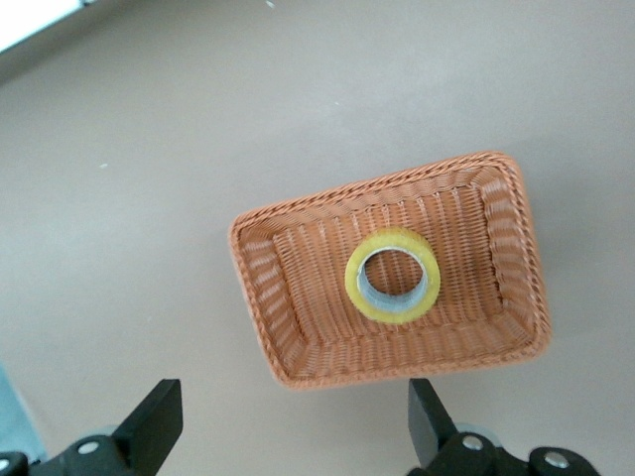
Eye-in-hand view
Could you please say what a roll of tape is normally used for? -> Sticking or sealing things together.
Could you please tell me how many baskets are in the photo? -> There is one basket.
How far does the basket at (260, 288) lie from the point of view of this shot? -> Close to 0.504 m.
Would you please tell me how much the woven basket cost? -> Sorry, the photo can't show its price.
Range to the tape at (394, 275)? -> Maybe 0.509 m.
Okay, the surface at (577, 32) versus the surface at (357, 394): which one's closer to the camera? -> I'd say the surface at (577, 32).
